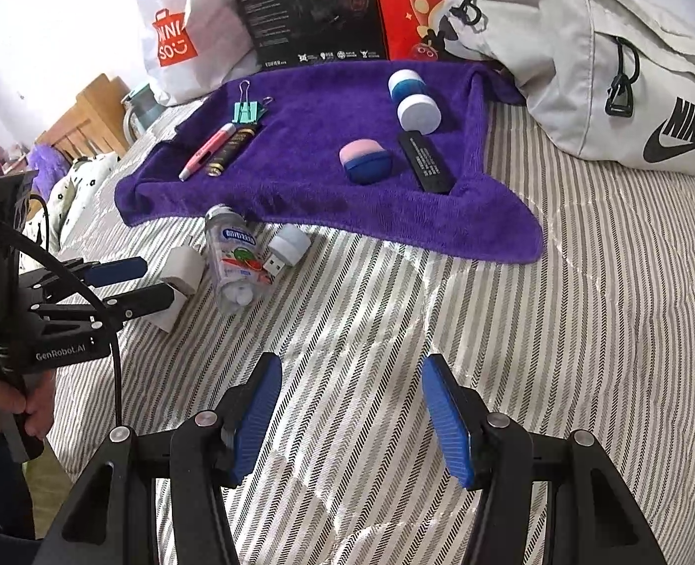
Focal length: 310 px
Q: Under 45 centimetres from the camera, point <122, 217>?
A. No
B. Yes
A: B
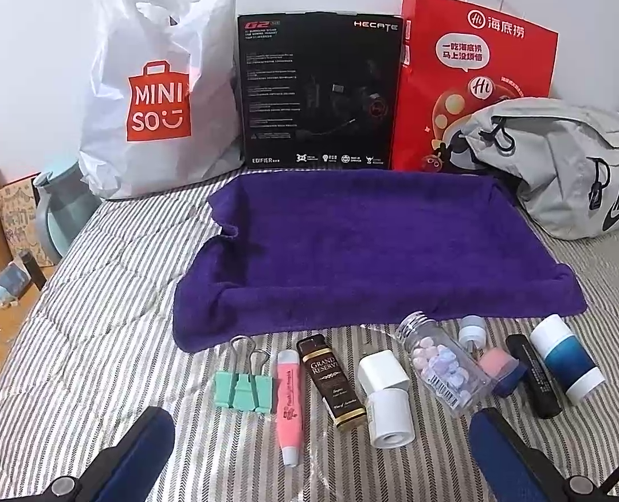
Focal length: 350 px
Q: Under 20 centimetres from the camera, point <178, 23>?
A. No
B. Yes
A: A
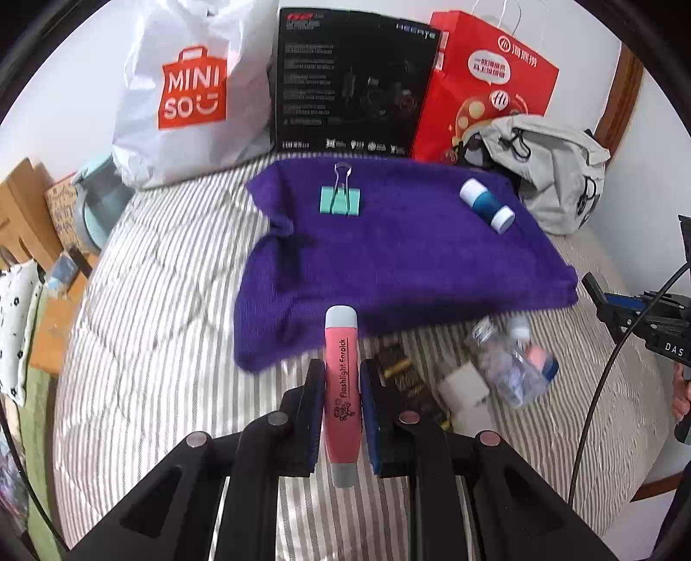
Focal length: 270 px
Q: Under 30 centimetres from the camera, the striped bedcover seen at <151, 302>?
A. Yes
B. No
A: A
